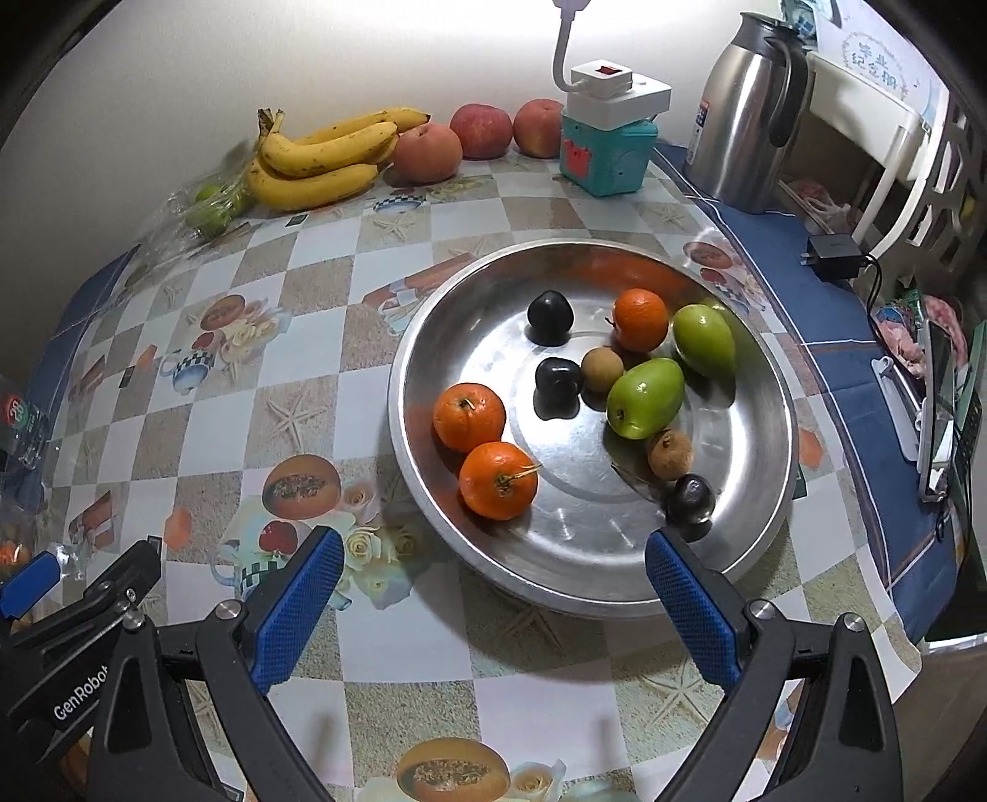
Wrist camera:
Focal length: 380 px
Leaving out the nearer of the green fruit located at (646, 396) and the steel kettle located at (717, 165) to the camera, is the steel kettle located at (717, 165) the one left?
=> yes
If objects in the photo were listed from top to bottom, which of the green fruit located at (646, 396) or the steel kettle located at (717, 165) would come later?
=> the green fruit
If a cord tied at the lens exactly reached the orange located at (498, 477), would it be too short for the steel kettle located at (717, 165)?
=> yes
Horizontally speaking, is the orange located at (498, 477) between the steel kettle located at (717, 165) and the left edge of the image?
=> yes
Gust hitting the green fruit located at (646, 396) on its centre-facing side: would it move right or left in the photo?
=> right
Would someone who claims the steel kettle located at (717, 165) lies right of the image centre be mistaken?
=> no
